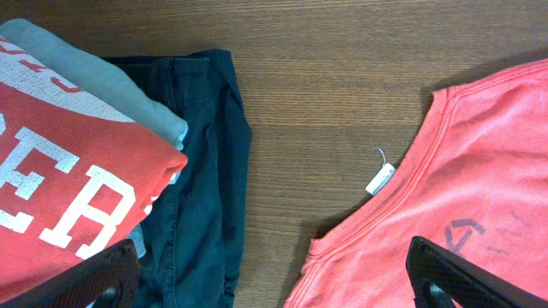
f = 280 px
side offset from the fingertips to the small dark logo at 462,233: Right by 7 inches
the thin grey garment at 94,77 offset from the jaw tips along pointing direction: 5 inches
Up/down to aim the fingers at the thin grey garment at 94,77 (camera frame): Up
the dark navy garment at 201,171 forward offset from the fingertips along the approach axis: 5 inches
hand lateral shift for the white tag at 380,178: Right by 4 inches
the small dark logo at 462,233 forward distance from tips along the approach axis: 5 inches
